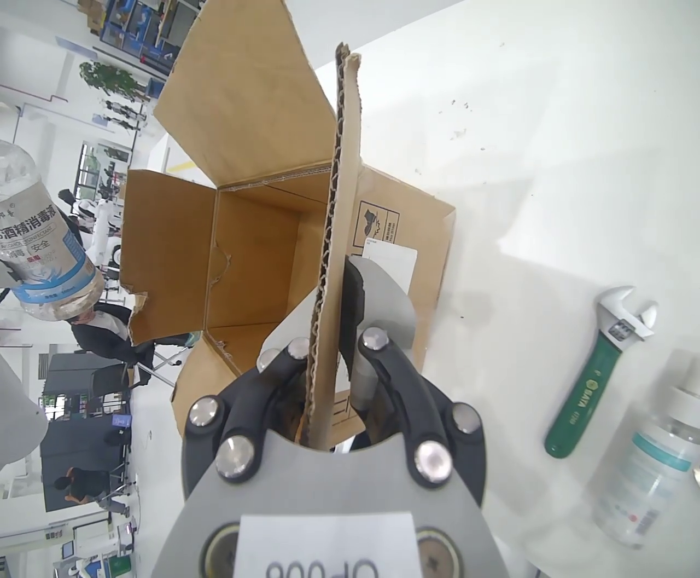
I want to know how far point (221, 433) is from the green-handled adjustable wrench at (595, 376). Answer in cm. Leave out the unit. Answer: 27.3
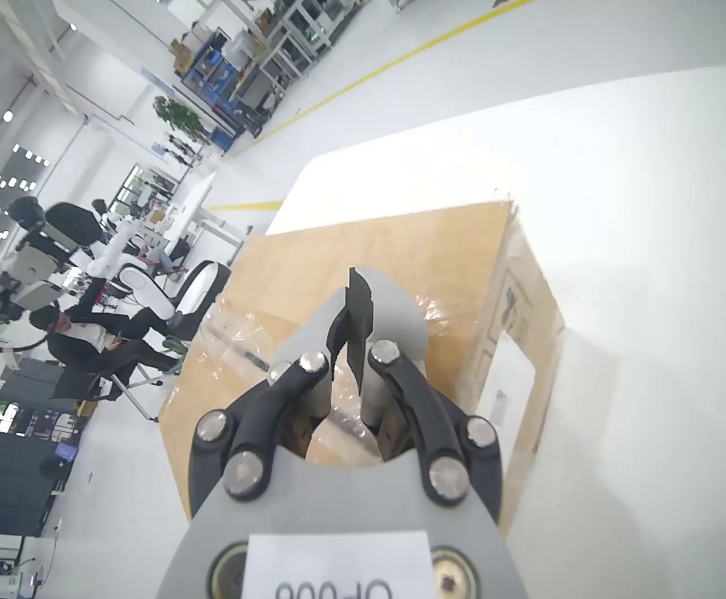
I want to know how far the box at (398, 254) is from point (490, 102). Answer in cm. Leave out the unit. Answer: 158.3
